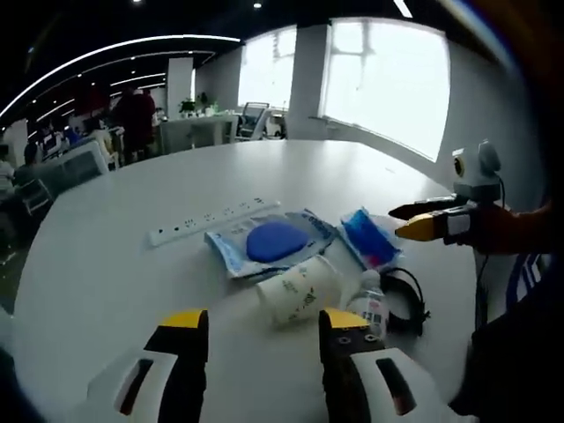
- Distance (the surface at (x=203, y=71), the surface at (x=340, y=96)): 4.39 metres
- Distance (the surface at (x=369, y=101), the surface at (x=170, y=314)): 2.49 metres
- Distance (the surface at (x=187, y=326), the surface at (x=345, y=352)): 0.08 metres
- the surface at (x=203, y=71) depth value: 3.81 metres
- sensor-to-surface at (x=187, y=326) distance: 0.08 metres
- lens-to-surface at (x=340, y=96) distance: 1.94 metres
